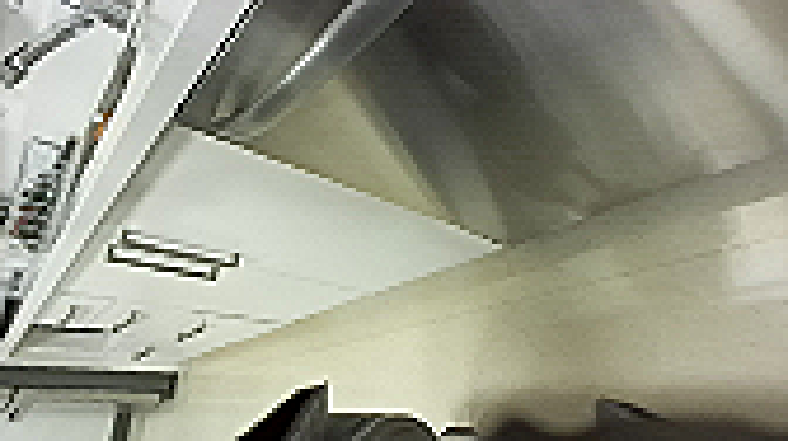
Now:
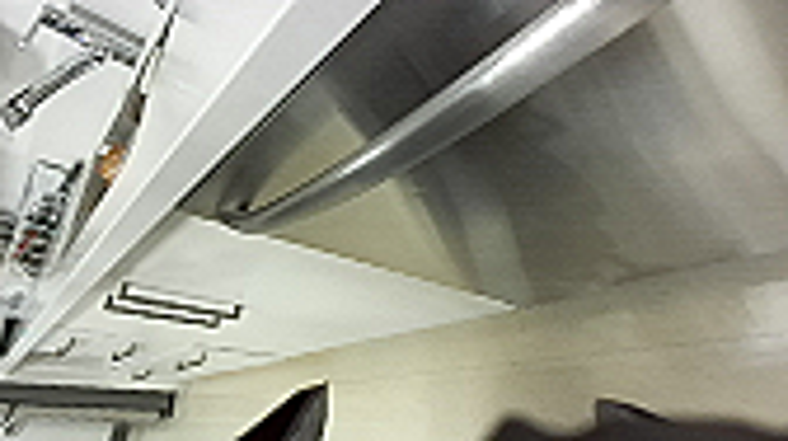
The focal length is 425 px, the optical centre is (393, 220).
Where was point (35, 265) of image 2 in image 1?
[33, 238]
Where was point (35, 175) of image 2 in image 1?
[29, 152]
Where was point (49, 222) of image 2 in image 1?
[46, 199]
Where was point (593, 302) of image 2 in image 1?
[576, 238]
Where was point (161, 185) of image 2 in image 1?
[161, 87]
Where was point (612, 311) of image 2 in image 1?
[594, 245]
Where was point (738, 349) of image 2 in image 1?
[711, 265]
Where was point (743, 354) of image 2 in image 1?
[715, 269]
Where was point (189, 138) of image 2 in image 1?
[186, 26]
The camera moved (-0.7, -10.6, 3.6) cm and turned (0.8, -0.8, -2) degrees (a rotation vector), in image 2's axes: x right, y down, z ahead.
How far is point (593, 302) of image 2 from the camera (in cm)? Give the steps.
Match in image 1: (576, 238)
Lens distortion: small
With the camera's turn undone = (576, 238) rotated by (-0.8, 0.8, 2) degrees = (582, 251)
Disparity in y = 251 − 302 = -51 px
Pixels from centre = 251 − 220 = 31 px
Depth = (focal length × move down − pixels from centre × move ahead) ÷ disparity = (425 × (-10.6) − 31 × 3.6) ÷ (-51) = (-4505 − 111.6) ÷ (-51) = -4616.6 ÷ (-51) = 90.5 cm
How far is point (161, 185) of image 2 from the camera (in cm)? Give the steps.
Match in image 1: (161, 87)
Lens distortion: small
With the camera's turn undone = (161, 87) rotated by (-0.8, 0.8, 2) degrees = (174, 87)
Disparity in y = 87 − 185 = -98 px
Pixels from centre = 87 − 220 = -133 px
Depth = (focal length × move down − pixels from centre × move ahead) ÷ disparity = (425 × (-10.6) − (-133) × 3.6) ÷ (-98) = (-4505 − (-478.8)) ÷ (-98) = -4026.2 ÷ (-98) = 41.1 cm
